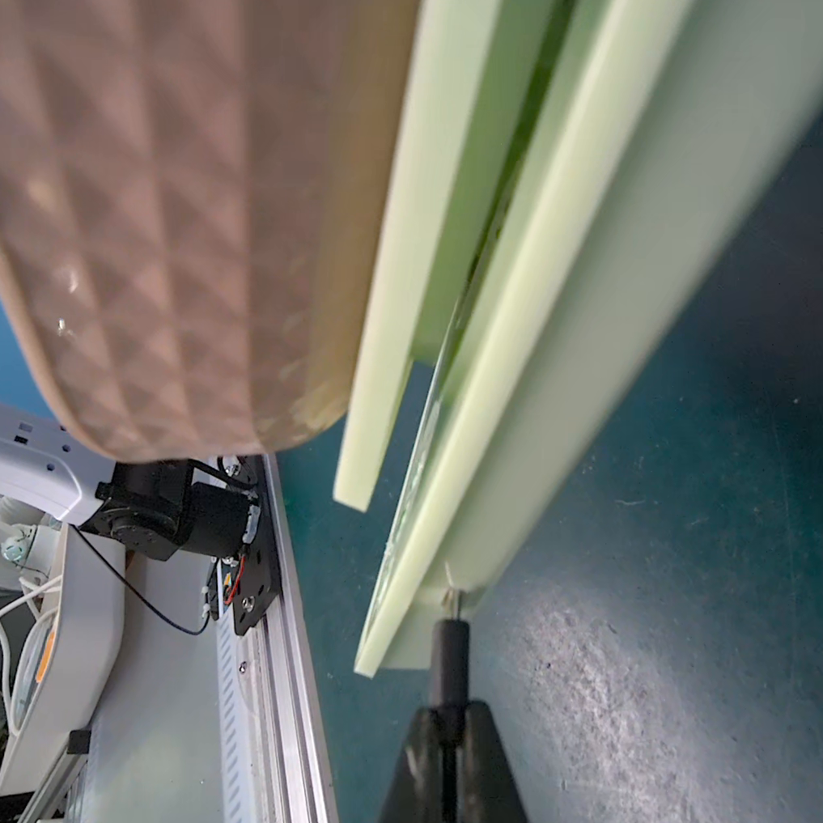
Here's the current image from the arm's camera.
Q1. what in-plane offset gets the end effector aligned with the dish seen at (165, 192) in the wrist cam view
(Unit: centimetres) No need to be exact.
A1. Jog 3 centimetres left and 8 centimetres up.

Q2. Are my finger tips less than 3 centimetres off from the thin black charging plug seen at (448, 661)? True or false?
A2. True.

